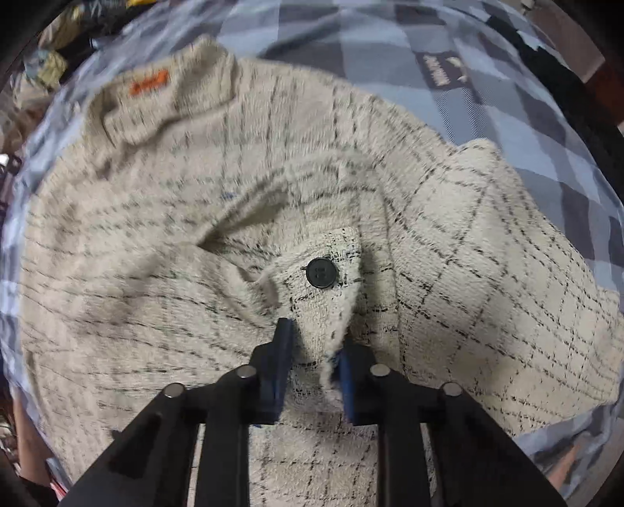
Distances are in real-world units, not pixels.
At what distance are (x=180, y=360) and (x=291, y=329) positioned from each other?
0.271 feet

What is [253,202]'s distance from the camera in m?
0.13

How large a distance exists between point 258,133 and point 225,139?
26 mm

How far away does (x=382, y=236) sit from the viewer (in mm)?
124

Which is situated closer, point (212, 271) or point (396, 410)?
point (396, 410)

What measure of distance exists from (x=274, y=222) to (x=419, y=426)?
0.12 meters

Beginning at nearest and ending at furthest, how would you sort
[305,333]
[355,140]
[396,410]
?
[396,410], [305,333], [355,140]

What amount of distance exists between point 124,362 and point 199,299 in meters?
0.09

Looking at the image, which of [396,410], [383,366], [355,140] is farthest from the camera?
[355,140]

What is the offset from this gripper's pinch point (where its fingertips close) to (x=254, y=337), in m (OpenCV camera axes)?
(-0.033, 0.003, -0.001)

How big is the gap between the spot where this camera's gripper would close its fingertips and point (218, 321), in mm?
56

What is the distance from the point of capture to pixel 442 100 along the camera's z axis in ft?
0.55

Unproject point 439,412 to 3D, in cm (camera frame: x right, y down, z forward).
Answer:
(4.2, 4.8, 6.1)

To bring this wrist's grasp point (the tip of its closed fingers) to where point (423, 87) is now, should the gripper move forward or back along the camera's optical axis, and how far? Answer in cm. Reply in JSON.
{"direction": "forward", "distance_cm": 4.4}

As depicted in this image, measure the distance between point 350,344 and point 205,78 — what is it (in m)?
0.24

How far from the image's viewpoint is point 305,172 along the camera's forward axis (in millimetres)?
130

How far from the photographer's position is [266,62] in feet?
0.54

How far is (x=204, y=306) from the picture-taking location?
133 mm

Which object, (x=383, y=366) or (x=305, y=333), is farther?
(x=305, y=333)

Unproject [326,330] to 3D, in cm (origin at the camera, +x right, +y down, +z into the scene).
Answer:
(0.7, 2.9, 10.8)

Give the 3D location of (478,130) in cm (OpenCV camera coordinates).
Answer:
(16.0, -13.1, 16.2)

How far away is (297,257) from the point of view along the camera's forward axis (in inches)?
4.76

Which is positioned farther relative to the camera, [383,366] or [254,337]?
[254,337]

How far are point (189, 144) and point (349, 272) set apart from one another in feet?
0.52

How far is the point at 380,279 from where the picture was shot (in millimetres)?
120

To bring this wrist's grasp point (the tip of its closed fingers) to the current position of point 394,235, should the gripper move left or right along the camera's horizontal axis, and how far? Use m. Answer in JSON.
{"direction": "right", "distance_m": 0.045}

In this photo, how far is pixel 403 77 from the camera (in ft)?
0.58
